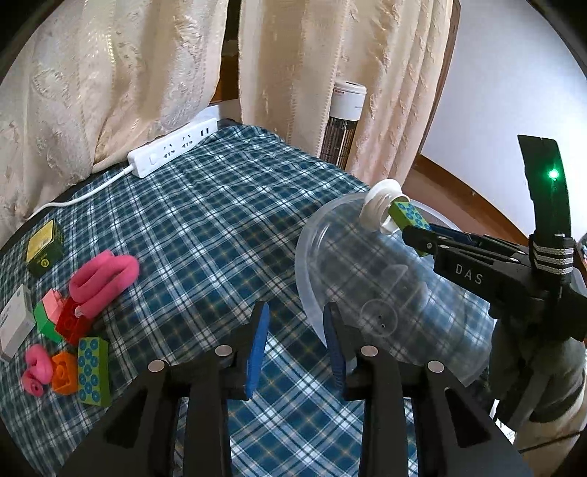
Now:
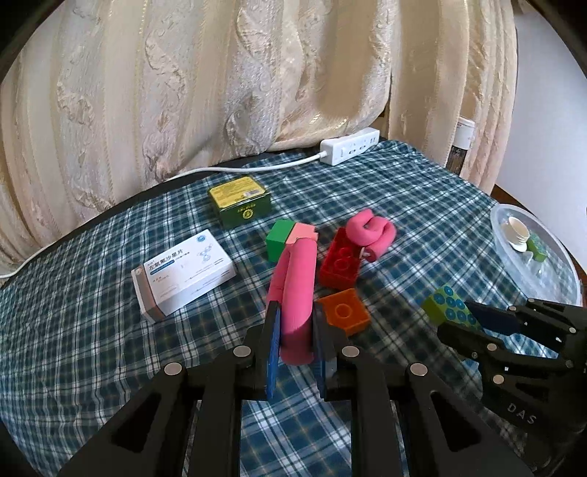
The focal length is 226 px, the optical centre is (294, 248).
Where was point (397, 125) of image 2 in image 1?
[258, 104]
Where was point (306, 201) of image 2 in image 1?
[91, 236]
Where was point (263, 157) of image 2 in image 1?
[89, 181]
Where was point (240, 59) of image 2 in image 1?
[36, 104]
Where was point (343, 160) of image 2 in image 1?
[157, 168]
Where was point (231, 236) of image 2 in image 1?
[39, 285]
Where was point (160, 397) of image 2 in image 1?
on the gripper
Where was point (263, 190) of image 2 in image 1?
[51, 237]
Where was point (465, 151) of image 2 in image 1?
[355, 123]
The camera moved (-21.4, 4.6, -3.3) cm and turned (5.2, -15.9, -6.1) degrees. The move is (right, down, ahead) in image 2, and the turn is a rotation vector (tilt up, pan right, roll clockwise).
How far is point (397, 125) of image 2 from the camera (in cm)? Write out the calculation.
Match in image 1: (258, 104)
Lens distortion: too large to triangulate
Depth ≈ 52.1 cm
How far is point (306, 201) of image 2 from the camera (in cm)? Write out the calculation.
Match in image 1: (91, 236)
Lens distortion: too large to triangulate
Depth ≈ 30.4 cm
